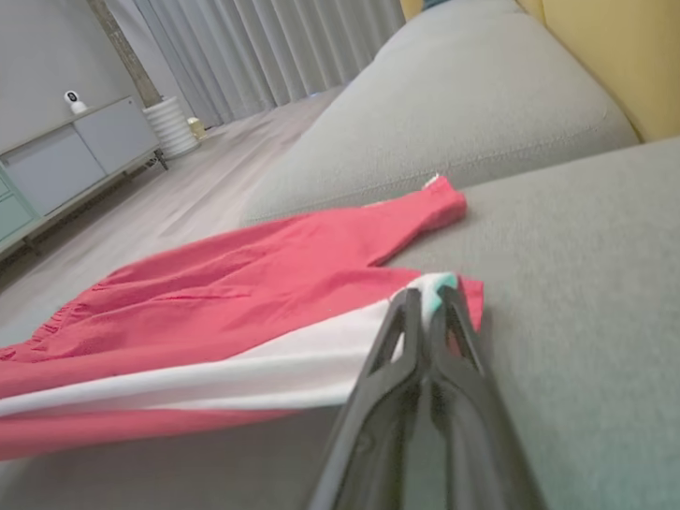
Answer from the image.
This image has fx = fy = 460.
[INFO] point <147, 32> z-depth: 12.8 ft.
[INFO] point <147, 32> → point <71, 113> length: 3.9 ft.
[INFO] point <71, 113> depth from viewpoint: 10.2 ft.
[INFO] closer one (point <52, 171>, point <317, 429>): Point <317, 429>.
